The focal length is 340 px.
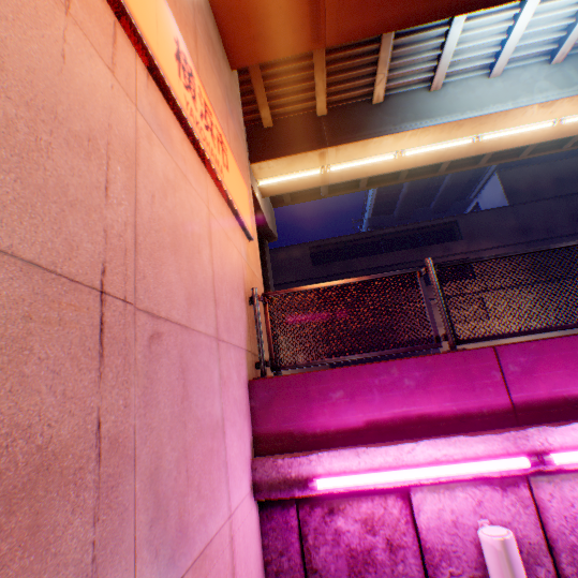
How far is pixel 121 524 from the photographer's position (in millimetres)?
1583

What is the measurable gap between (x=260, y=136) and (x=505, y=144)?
8314mm

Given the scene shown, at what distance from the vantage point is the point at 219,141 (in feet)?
14.9

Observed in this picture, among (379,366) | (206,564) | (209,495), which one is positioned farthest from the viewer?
(379,366)

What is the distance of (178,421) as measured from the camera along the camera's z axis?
230 cm

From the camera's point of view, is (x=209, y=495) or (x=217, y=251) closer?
(x=209, y=495)

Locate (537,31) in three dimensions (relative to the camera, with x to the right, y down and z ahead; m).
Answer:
(6.81, -7.08, 9.41)

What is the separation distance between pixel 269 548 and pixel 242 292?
3005 mm

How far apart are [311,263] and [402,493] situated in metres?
23.1

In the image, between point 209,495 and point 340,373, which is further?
point 340,373

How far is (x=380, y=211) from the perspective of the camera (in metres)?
52.5

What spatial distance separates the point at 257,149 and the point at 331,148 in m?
2.35

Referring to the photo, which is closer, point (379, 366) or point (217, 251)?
point (217, 251)

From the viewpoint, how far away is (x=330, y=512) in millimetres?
3812

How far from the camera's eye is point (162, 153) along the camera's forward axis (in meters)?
2.74

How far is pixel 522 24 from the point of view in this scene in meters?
8.85

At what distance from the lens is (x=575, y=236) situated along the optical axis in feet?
81.0

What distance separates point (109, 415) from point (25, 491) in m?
0.49

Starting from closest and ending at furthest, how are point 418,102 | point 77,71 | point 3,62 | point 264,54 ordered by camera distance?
point 3,62 < point 77,71 < point 264,54 < point 418,102

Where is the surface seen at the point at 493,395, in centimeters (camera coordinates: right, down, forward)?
(228, 118, 397)

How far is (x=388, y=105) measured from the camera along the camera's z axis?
10.6 meters

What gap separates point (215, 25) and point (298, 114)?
16.4 feet

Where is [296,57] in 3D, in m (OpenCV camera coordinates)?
(0.19, -6.34, 9.15)
